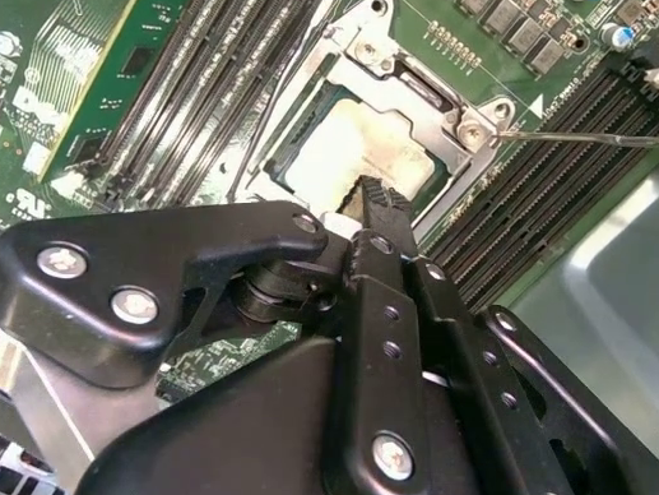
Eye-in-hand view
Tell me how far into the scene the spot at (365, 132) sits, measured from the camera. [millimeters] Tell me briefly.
The distance between the lens and the spot at (365, 132) is 174 mm.
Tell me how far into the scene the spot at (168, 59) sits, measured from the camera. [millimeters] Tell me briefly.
The distance between the lens and the spot at (168, 59) is 166 mm.
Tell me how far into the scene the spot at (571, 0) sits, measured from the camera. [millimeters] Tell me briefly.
The distance between the lens and the spot at (571, 0) is 160 mm.
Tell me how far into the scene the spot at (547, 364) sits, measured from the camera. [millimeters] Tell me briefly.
The distance between the lens and the spot at (547, 364) is 109 mm.
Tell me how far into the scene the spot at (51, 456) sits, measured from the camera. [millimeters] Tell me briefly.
The distance between the lens and the spot at (51, 456) is 66 mm.
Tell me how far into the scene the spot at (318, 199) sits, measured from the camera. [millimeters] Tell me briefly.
The distance between the lens and the spot at (318, 199) is 185 mm.
